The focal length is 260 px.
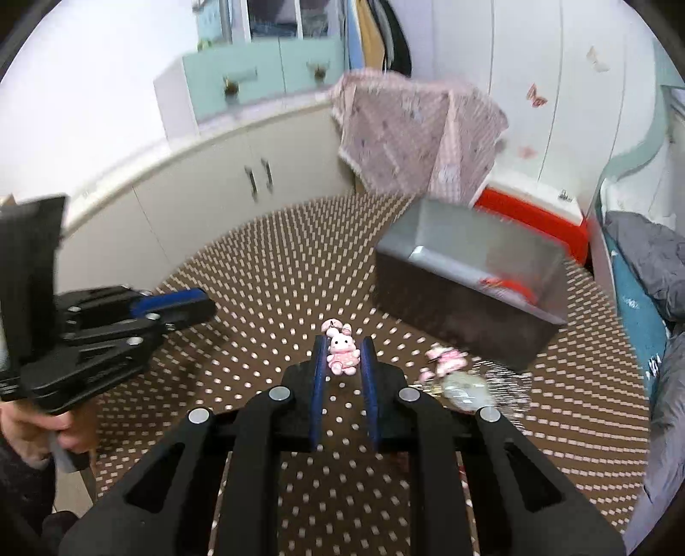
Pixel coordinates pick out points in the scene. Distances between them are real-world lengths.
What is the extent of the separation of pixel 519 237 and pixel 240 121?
846 millimetres

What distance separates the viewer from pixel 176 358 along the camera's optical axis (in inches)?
7.64

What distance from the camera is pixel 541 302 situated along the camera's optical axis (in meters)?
0.185

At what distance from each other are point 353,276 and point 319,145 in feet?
2.833

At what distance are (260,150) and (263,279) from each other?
0.667 metres

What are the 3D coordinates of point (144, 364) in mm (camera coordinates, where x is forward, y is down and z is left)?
(106, 46, 105)

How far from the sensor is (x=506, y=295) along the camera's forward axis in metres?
0.214

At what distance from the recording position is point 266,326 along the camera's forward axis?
218 mm

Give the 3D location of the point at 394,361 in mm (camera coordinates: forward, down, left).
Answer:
(188, 61, -39)

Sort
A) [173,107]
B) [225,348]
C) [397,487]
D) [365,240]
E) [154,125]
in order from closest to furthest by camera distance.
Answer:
[397,487] → [225,348] → [365,240] → [173,107] → [154,125]

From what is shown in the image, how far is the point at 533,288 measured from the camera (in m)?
0.205

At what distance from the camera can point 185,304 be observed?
153mm

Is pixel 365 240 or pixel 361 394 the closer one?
pixel 361 394

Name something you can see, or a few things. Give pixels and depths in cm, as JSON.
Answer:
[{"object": "bench", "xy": [266, 274], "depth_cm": 26.4}]

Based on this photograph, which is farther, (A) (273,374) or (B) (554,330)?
(A) (273,374)

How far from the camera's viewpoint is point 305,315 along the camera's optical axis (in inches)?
8.78

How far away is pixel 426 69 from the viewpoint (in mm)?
1093

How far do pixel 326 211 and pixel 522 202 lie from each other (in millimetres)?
1175
